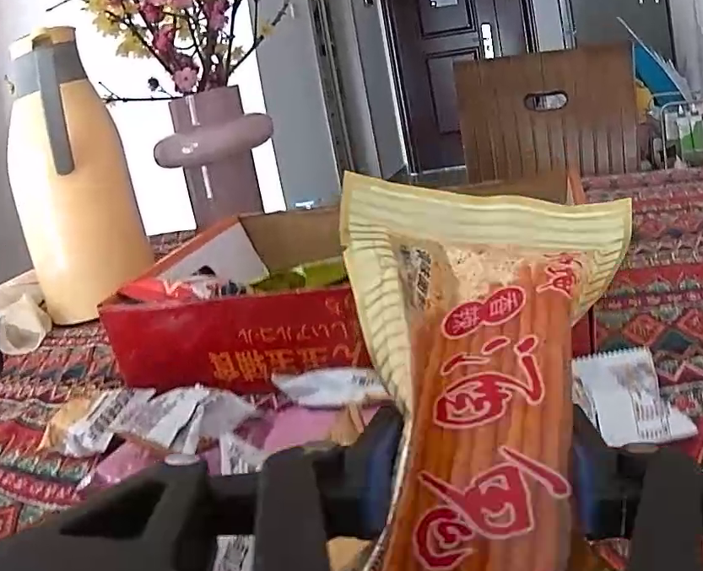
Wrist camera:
distance point 475,485 to point 40,163 (m): 0.61
camera proximity point 451,14 vs point 475,485: point 475,485
which farther point 105,386 or point 467,327: point 105,386
depth reading for point 40,163 (m): 0.58
point 129,40 or point 402,21 farther away: point 402,21
point-to-point distance point 129,40–point 451,14 (m): 4.49
